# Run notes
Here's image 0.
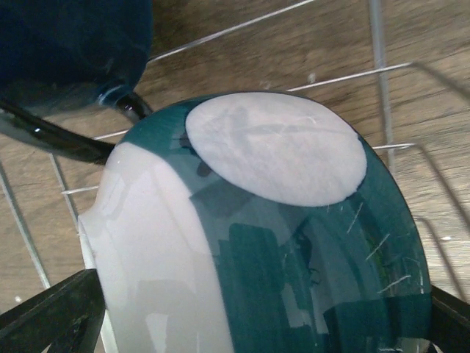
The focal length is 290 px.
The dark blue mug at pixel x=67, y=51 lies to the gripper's left.
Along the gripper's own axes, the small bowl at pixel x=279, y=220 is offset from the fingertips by 0.01m to the right, 0.04m up and 0.02m back.
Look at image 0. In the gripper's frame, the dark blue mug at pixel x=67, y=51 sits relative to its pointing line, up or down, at 0.07m up.
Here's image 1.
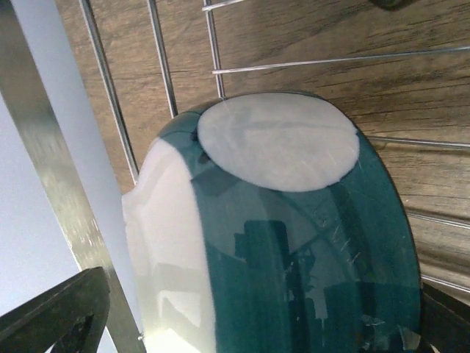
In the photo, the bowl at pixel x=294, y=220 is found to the right of the gripper.
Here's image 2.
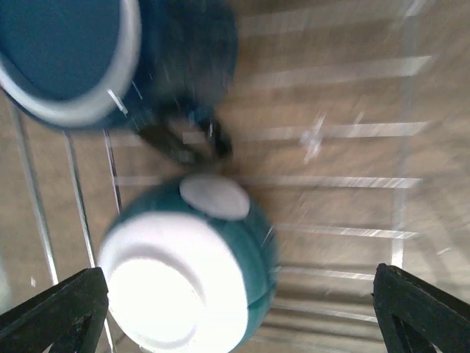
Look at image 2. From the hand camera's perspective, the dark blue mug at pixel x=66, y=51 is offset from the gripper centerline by 0.07m up.
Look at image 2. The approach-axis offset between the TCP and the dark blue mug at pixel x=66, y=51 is 0.04m.
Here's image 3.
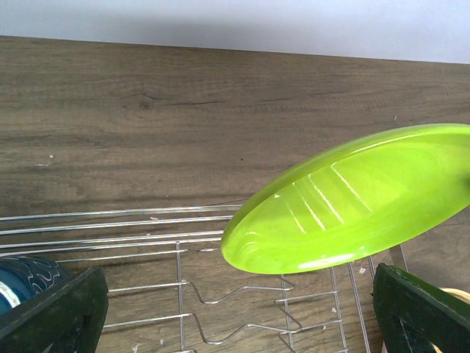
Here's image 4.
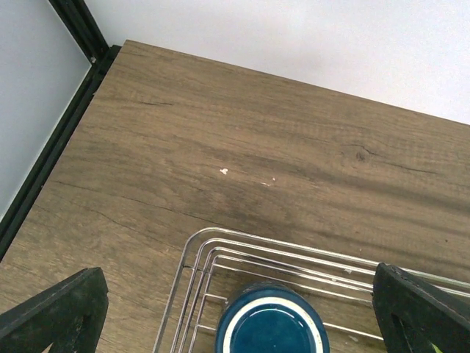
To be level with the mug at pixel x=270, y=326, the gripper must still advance 0.07m.
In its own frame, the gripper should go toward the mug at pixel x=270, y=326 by 0.02m to the right and 0.11m down.
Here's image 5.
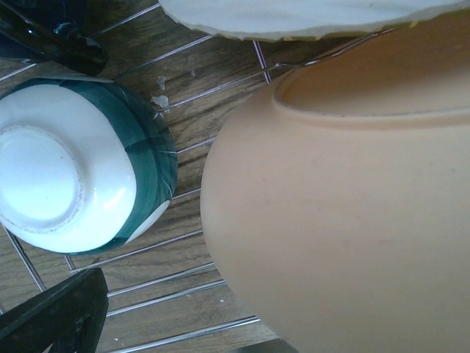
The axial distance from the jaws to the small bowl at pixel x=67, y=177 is 0.06m.
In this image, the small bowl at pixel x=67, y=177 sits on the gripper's left.
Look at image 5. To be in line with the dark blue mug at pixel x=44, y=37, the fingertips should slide 0.10m to the left.
